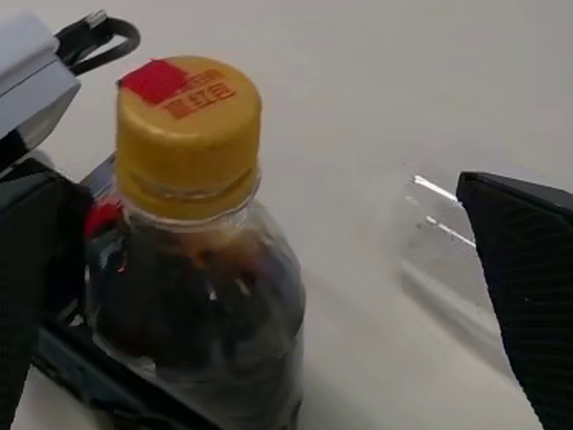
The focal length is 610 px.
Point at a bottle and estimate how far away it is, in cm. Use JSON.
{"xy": [196, 288], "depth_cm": 13.1}
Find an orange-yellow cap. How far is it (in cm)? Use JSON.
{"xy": [190, 110], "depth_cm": 11.5}
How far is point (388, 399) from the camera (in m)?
0.229
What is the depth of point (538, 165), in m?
0.313
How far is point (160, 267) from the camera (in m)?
0.131
